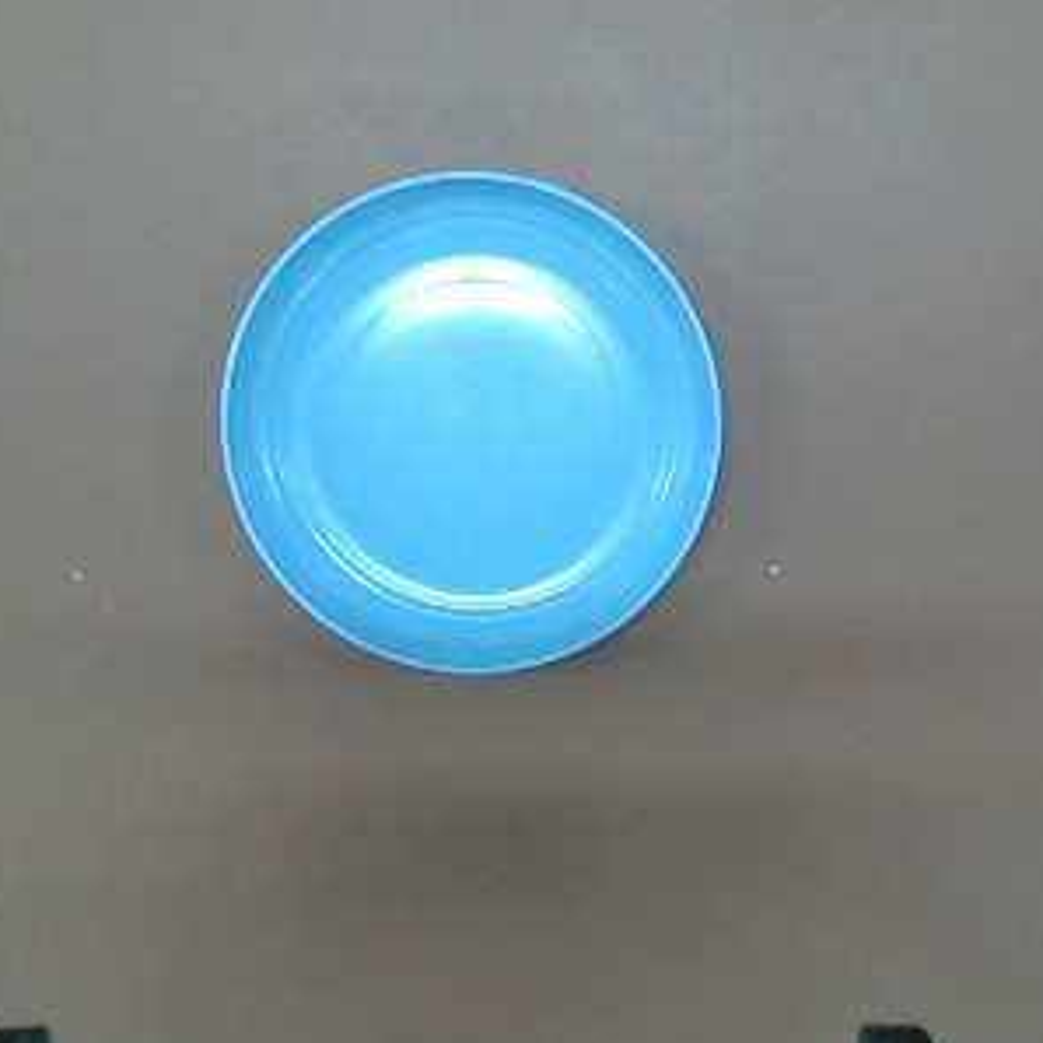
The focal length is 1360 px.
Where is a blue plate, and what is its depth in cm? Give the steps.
Location: (474, 418)
Endpoints: (222, 423), (722, 423)
Size in pixels = 722 − 222 = 500 px
Real size ≈ 19.8 cm
Distance from the camera = focal length × real size / size in pixels = 1360 × 19.8 / 500 = 53.9 cm
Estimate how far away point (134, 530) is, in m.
0.569
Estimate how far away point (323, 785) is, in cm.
58.3
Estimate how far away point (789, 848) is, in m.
0.580
